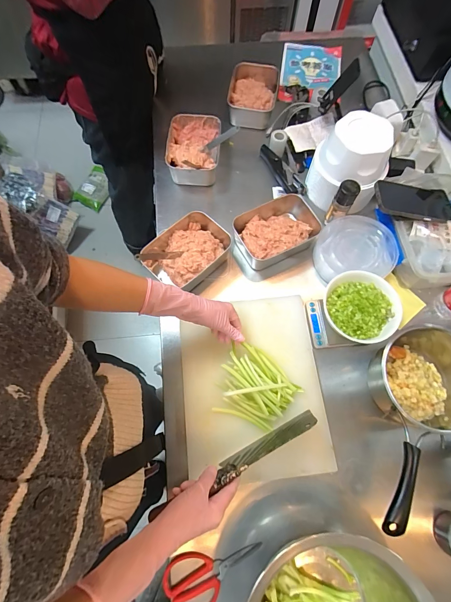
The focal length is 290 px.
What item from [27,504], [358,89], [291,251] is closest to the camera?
[27,504]

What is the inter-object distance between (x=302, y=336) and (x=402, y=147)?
1.988 feet

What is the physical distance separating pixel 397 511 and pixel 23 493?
48.9 centimetres

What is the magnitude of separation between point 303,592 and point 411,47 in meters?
1.317

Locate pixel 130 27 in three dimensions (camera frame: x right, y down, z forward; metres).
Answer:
(-0.233, -0.671, 0.767)

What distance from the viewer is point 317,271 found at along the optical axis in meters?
0.699

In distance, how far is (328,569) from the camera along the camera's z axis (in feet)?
1.537

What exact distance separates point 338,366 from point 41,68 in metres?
1.082

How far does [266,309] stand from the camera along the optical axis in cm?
63.4

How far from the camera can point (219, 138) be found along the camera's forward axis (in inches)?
30.57

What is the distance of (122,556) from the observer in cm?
32.6

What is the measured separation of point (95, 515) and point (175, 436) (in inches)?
12.17

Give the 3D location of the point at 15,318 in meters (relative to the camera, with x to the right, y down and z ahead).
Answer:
(-0.149, 0.013, 0.210)

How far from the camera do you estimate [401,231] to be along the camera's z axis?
0.651 meters

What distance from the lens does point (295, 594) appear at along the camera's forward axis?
430 mm

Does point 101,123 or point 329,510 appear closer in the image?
point 329,510

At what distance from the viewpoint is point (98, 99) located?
81.1 cm

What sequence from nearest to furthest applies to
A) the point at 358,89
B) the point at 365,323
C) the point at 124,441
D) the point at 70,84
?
the point at 124,441 → the point at 365,323 → the point at 70,84 → the point at 358,89

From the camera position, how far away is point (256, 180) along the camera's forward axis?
79.6 centimetres

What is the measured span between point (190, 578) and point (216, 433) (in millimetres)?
222

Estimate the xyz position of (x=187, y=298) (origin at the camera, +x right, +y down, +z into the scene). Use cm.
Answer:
(-6.3, -0.2, 49.1)

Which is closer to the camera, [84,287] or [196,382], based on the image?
[84,287]
